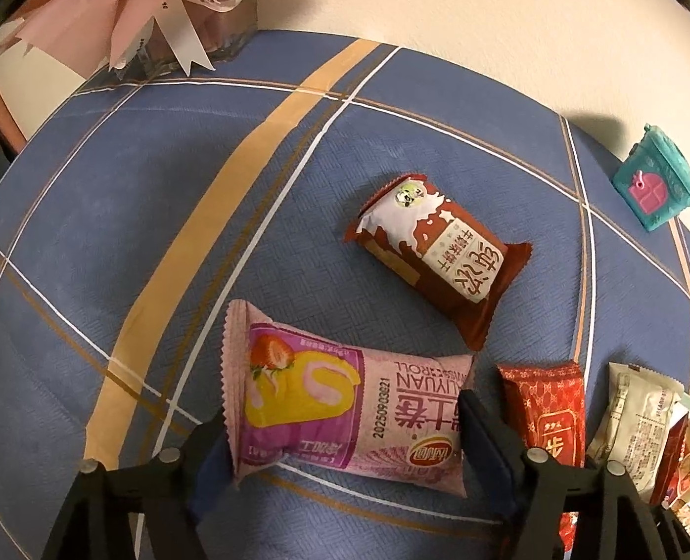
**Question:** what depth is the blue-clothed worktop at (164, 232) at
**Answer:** About 15.1 cm.

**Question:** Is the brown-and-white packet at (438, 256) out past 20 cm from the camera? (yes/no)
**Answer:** No

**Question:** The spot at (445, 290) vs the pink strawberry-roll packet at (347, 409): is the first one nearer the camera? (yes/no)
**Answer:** No

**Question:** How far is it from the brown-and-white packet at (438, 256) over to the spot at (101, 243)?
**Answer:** Around 19.6 cm, point to point.

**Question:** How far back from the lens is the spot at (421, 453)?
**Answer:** 8.7 cm.

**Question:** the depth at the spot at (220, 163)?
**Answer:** The camera is 17.2 cm from the spot at (220, 163).

